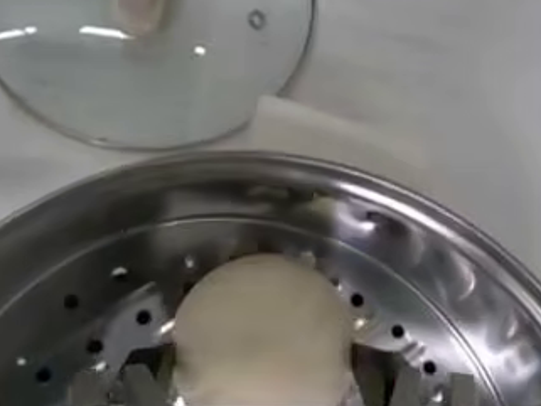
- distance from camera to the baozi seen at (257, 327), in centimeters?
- 23.4 cm
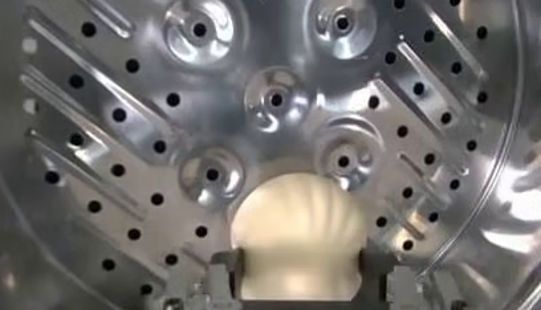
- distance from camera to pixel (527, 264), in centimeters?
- 20.0 cm
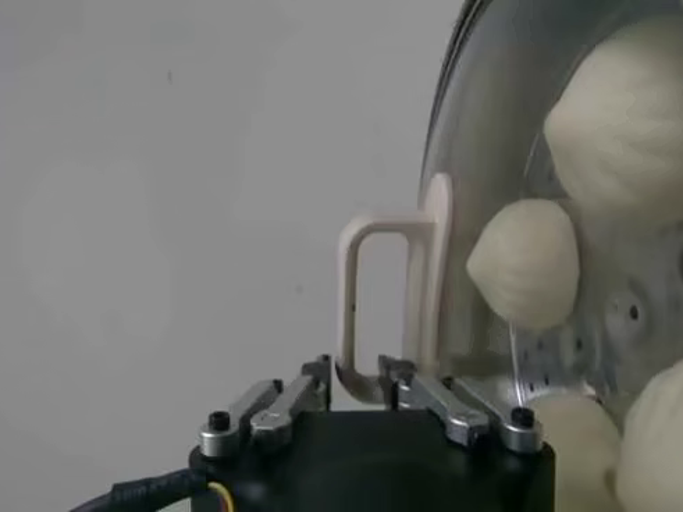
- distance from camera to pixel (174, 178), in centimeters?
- 48.8 cm
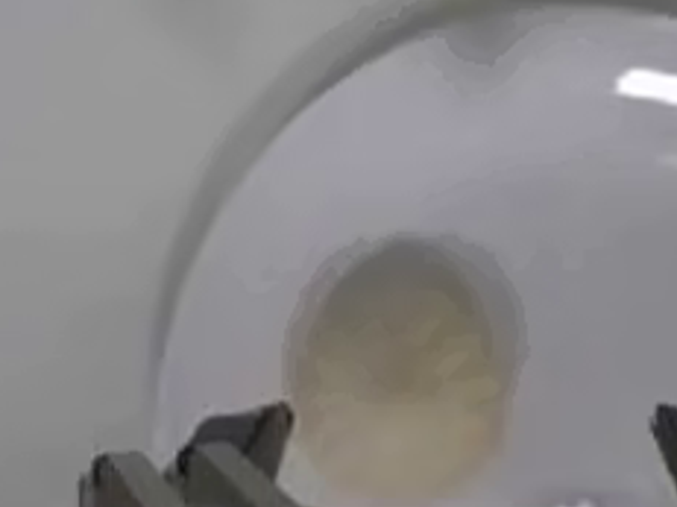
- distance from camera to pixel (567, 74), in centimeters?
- 34.7 cm
